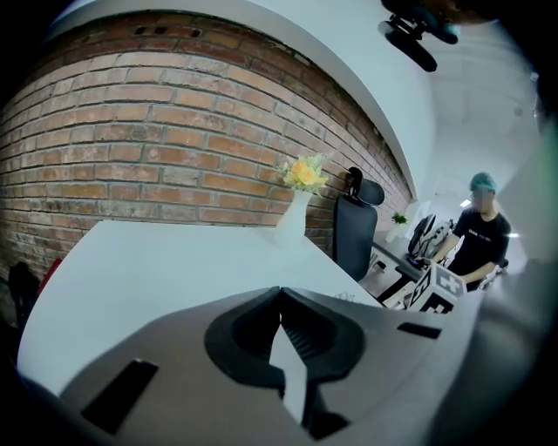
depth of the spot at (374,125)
around 590 mm
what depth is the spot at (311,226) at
around 703 mm
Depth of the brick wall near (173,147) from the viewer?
around 287 mm
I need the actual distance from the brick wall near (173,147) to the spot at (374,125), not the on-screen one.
around 1009 mm
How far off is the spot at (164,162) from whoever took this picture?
around 291 mm
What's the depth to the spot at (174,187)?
around 336 mm
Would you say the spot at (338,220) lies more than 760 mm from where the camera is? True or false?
false
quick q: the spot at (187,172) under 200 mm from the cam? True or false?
false
